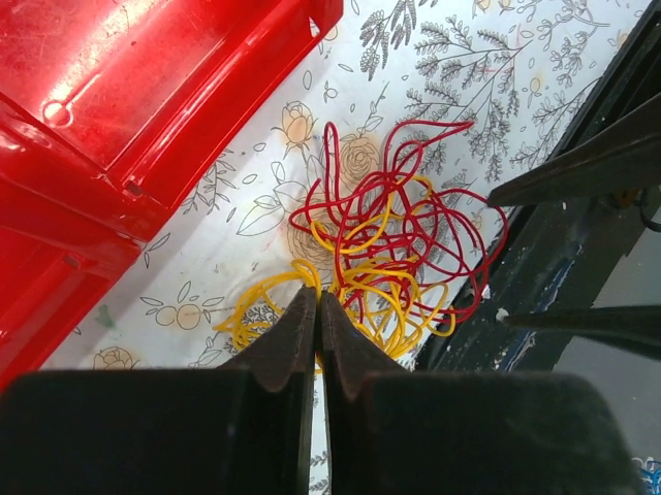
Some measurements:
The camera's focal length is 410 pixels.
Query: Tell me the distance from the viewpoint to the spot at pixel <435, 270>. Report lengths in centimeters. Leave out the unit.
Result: 25
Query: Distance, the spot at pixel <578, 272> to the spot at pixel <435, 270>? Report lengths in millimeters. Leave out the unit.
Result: 153
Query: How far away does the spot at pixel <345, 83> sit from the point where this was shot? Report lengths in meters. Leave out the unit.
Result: 0.20
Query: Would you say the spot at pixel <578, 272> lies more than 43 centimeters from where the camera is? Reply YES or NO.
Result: NO
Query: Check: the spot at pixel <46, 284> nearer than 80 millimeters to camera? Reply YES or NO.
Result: NO
